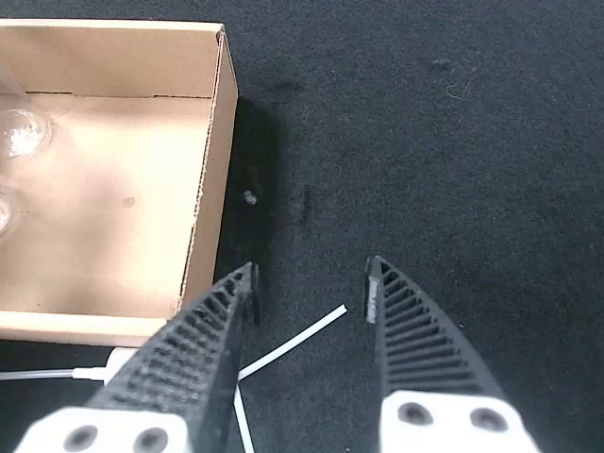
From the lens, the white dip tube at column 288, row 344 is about 19.8 cm away.
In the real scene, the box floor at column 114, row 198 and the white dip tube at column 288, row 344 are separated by 12.1 cm, point to point.
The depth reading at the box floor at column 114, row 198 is 23.0 cm.
